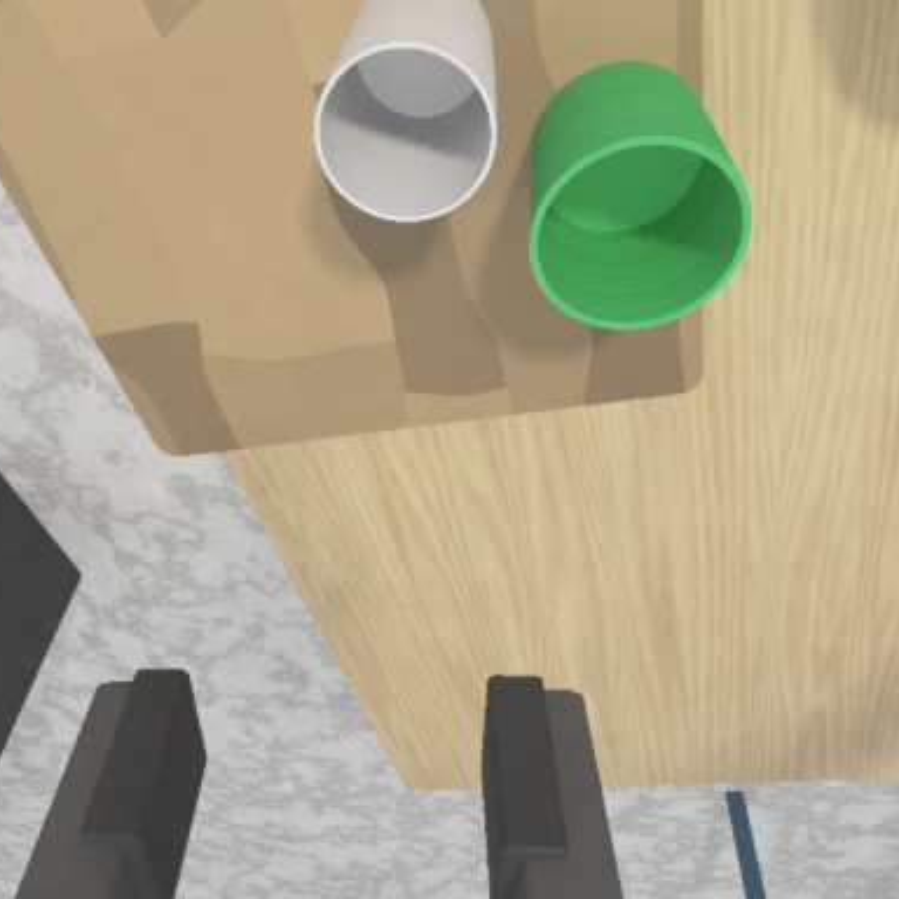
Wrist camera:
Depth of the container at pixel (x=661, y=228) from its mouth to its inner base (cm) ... 7
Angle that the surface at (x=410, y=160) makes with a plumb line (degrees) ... 1
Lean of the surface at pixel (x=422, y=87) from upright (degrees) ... 90
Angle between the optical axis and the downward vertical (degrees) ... 43
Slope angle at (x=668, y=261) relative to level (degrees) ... 89
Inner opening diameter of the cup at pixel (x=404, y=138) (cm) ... 6
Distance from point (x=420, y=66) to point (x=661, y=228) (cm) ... 12
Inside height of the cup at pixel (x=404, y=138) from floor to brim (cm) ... 8
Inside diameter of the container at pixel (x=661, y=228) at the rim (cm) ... 7
